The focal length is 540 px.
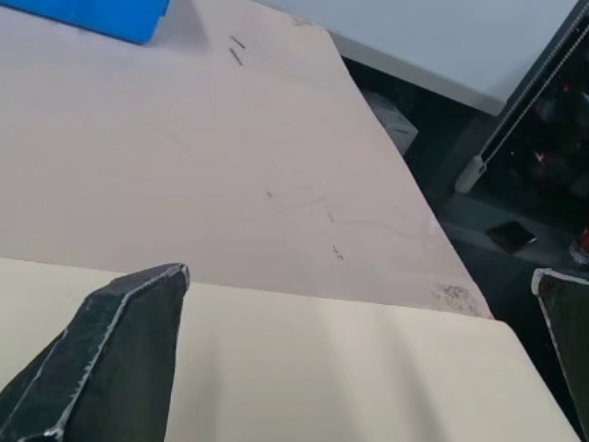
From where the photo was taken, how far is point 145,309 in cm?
8.1

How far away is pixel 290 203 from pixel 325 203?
0.082 ft

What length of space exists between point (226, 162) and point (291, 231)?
0.06 meters

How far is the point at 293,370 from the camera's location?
18.8 cm

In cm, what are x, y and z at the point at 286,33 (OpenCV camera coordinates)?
(-0.7, -18.4, 53.6)

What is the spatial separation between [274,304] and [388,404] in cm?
5.7

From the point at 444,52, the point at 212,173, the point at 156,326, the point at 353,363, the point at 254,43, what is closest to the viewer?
the point at 156,326

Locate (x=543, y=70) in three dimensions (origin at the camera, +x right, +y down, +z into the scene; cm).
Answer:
(43.1, -26.0, 91.2)

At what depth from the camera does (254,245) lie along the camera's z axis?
0.807ft

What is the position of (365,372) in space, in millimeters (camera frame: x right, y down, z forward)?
(27, 57, 203)

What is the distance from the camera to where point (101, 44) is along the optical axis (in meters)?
0.34

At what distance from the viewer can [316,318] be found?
21.7 centimetres

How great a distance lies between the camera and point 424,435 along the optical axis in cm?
18.8

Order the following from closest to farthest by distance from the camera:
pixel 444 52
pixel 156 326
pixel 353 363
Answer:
pixel 156 326
pixel 353 363
pixel 444 52

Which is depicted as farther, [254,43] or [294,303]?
[254,43]

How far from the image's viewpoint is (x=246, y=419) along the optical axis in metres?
0.16

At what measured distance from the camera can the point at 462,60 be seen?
2.904ft

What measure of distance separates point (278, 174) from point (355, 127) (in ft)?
0.44

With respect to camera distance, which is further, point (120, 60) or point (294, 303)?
point (120, 60)

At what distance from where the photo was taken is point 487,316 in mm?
286

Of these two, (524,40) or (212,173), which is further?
(524,40)

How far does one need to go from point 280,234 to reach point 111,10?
18.9 centimetres
